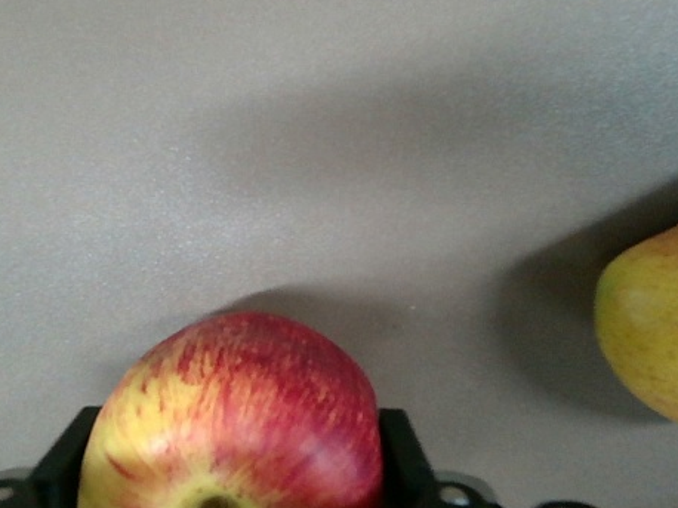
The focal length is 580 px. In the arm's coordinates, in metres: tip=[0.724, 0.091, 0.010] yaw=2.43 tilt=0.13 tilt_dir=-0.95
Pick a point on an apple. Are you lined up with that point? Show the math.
Apple: pixel (231, 458)
Spot straight below the gripper: (242, 449)
Error right in the image ≈ 0.008 m
Error up in the image ≈ 0.020 m
Image right, in the arm's axes = (cos(yaw), sin(yaw)) = (cos(2.43), sin(2.43)) = (-0.757, 0.653)
Image up, in the arm's axes = (-sin(yaw), cos(yaw)) = (-0.653, -0.757)
Move = error right · image right + error up · image up = 0.008 · (-0.757, 0.653) + 0.020 · (-0.653, -0.757) = (-0.019, -0.010) m
Goal = tip + move = (0.724, 0.091) + (-0.019, -0.010) = (0.705, 0.081) m
Distance to move = √((-0.019)² + (-0.010)²) = 0.021 m
Lined up (within 0.02 m)? 0.021 ≥ 0.02, so no
